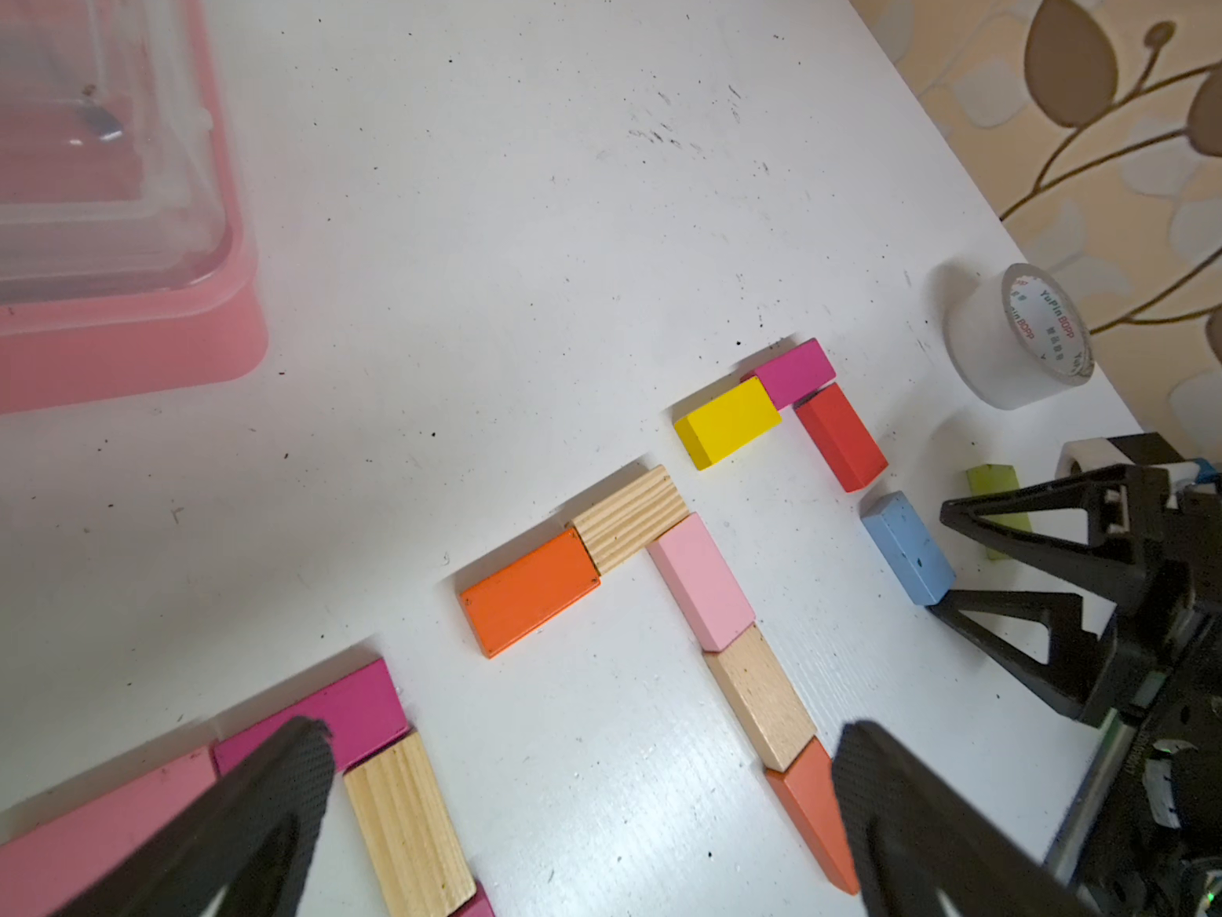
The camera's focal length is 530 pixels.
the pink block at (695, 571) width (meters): 0.03
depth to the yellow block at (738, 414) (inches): 12
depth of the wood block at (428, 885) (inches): 8
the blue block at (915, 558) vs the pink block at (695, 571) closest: pink block
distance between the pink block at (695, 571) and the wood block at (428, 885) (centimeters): 16
